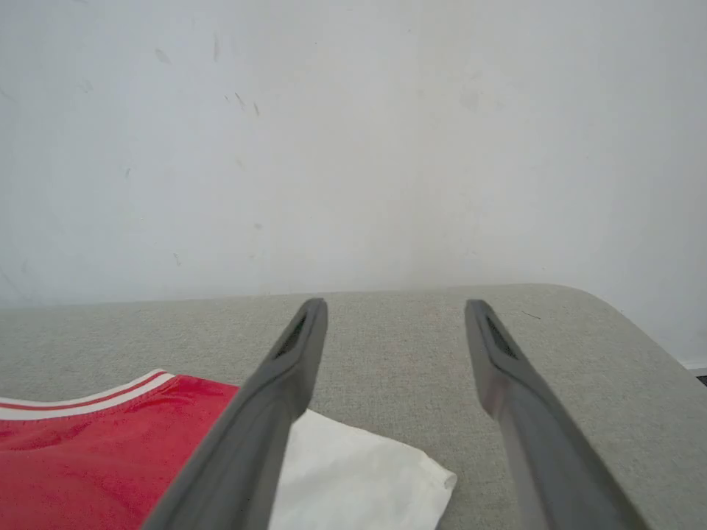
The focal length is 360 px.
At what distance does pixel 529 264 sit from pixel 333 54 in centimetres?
40.9

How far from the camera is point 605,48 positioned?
1.325 feet

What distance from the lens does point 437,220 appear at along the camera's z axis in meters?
0.522

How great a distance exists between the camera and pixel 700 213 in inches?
19.27

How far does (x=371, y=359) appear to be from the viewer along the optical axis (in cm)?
31.2

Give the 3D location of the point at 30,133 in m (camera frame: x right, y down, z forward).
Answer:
(-0.403, -0.165, 0.485)

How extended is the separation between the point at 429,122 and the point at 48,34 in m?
0.450

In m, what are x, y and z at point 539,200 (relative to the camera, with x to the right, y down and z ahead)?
(0.269, -0.094, 0.500)

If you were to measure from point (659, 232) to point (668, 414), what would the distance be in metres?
0.390

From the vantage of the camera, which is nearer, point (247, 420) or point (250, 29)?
point (247, 420)

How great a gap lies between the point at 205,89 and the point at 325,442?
0.420 m

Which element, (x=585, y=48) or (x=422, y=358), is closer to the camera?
(x=422, y=358)

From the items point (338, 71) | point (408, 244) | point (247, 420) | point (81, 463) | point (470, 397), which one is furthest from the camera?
point (408, 244)

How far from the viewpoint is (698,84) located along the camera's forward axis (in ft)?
1.348

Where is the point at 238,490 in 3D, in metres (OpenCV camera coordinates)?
(-0.019, 0.038, 0.063)

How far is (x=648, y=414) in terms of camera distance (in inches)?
9.75

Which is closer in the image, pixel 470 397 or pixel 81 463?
pixel 81 463

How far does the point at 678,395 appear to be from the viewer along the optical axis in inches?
10.43

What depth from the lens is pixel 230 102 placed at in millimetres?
459

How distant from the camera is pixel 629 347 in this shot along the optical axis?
1.070 ft

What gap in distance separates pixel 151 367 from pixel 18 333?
0.601ft

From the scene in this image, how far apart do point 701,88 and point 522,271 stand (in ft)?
1.117

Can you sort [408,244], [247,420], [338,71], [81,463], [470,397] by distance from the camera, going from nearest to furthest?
[247,420] → [81,463] → [470,397] → [338,71] → [408,244]
